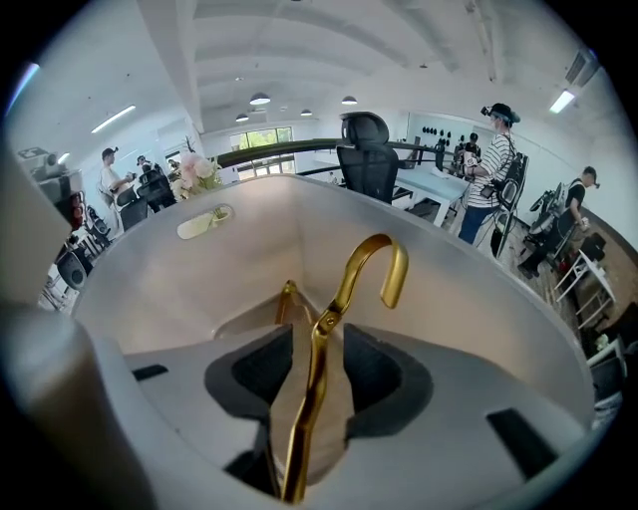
closer to camera (the surface at [238, 155] vs the surface at [394, 169]): the surface at [394, 169]
distance between the surface at [429, 175] and the surface at [196, 175]: 172.6 centimetres
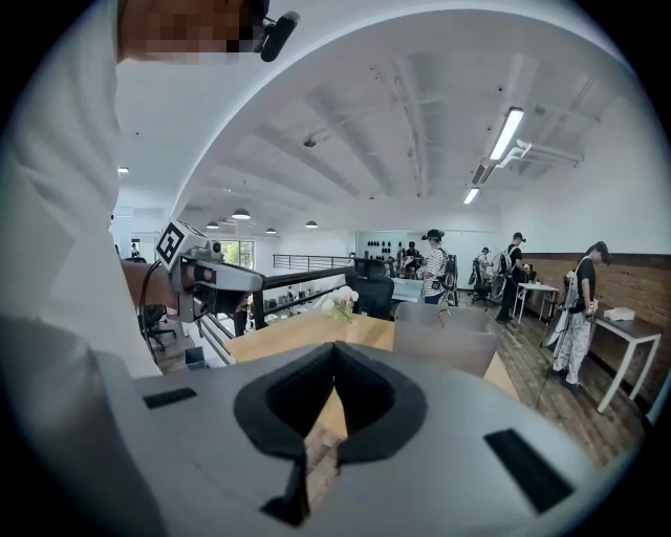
closer to camera (the surface at [444, 144] vs the surface at [417, 298]): the surface at [417, 298]
distance between the surface at [444, 144] and the surface at [300, 344]: 406.9 centimetres
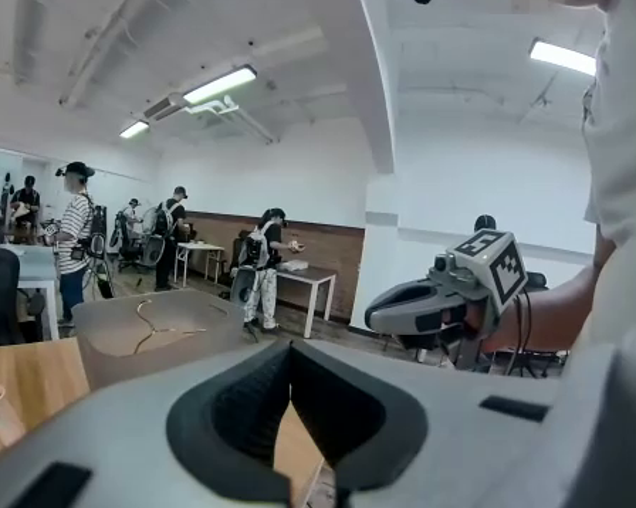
closer to camera (the surface at [98, 244] vs the surface at [313, 149]): the surface at [98, 244]
distance between the surface at [307, 256] and the surface at [313, 149]: 175.8 centimetres
